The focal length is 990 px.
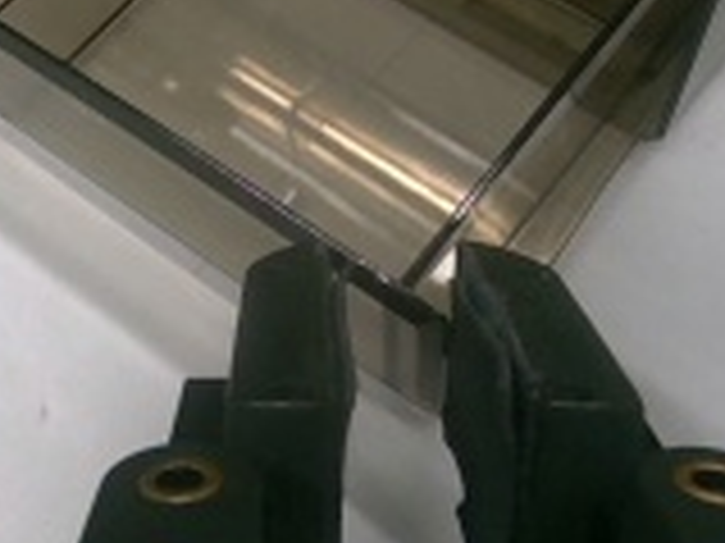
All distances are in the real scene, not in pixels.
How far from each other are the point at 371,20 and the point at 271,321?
0.086 metres

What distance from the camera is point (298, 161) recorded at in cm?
14.4

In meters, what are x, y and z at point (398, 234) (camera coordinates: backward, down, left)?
(-0.134, -0.005, -0.005)

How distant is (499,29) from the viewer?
0.155 metres

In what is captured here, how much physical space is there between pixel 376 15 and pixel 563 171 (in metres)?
0.048

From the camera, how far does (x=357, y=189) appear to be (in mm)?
139

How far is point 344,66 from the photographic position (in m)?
0.155

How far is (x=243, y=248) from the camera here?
113 mm

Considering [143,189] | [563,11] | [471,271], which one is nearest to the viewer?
[471,271]

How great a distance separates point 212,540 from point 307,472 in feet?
0.040

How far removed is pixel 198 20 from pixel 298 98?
23mm

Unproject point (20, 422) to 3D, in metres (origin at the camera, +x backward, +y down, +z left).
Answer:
(-0.129, 0.020, 0.045)

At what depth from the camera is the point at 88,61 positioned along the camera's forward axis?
0.159 m

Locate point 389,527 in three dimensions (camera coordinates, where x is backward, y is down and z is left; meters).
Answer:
(-0.122, 0.032, -0.003)

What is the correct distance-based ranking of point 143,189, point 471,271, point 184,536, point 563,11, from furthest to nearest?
1. point 563,11
2. point 143,189
3. point 471,271
4. point 184,536

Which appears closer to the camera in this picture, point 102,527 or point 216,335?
point 102,527

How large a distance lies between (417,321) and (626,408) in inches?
1.11

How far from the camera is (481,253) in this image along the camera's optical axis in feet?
0.318

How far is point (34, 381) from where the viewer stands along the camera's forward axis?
0.131 meters

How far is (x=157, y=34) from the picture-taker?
0.526ft

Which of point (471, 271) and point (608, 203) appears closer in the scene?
point (471, 271)

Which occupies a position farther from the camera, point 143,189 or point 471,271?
point 143,189

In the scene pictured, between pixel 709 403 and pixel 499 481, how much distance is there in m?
0.061
